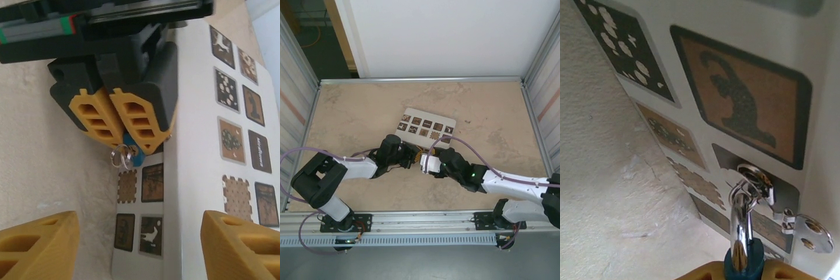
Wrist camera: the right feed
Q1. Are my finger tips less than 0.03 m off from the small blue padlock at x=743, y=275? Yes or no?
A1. Yes.

